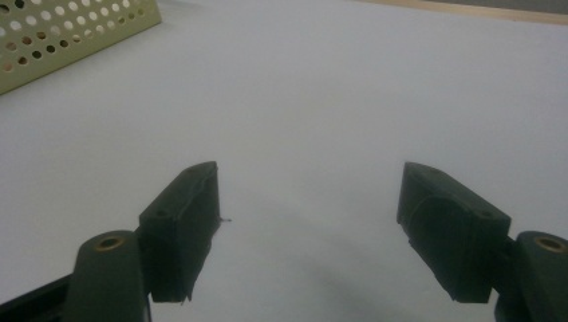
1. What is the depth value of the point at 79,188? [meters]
0.199 m
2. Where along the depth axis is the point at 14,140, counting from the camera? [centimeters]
24.6 cm
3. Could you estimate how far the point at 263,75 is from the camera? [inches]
11.1 in
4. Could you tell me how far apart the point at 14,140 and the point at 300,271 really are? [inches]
10.6 in
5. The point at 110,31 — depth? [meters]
0.365 m
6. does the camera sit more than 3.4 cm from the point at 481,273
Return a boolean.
True
